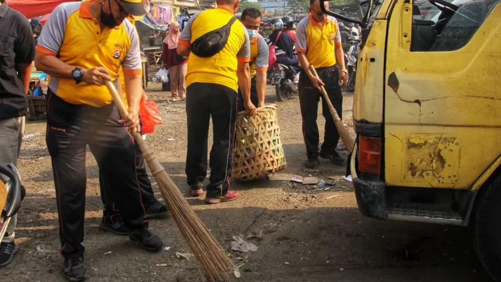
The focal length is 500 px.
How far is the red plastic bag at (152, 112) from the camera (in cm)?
470.3
